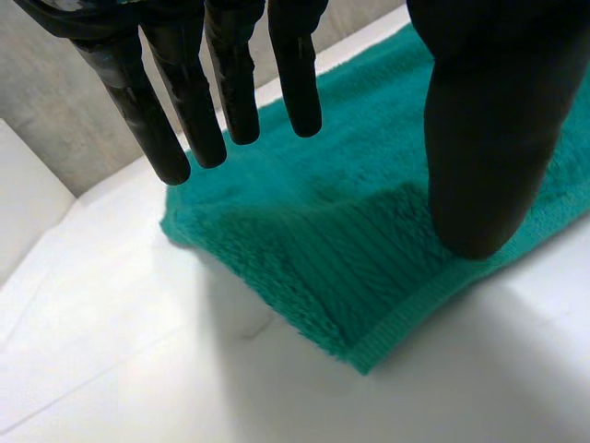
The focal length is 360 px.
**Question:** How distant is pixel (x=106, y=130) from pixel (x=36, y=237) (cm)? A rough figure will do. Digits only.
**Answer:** 22

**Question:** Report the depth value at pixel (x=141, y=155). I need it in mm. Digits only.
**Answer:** 651

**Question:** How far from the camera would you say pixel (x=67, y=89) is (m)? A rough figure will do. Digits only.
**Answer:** 0.58

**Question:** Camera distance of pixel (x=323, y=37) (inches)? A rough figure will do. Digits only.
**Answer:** 26

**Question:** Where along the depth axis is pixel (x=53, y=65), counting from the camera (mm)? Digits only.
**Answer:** 562

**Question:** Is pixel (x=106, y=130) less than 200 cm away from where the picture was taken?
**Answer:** Yes.

